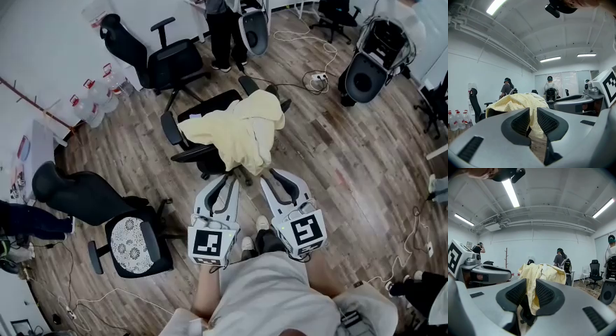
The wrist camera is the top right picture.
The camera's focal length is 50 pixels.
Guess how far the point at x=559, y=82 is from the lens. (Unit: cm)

Around 318.5 centimetres

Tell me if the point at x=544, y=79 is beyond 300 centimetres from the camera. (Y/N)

Y

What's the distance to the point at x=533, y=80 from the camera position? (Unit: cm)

Around 426.1 centimetres

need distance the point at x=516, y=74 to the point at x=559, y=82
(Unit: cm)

Around 290.2 centimetres

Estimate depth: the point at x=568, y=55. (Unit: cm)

Around 287.0 centimetres

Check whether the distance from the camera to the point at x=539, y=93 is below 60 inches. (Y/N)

N

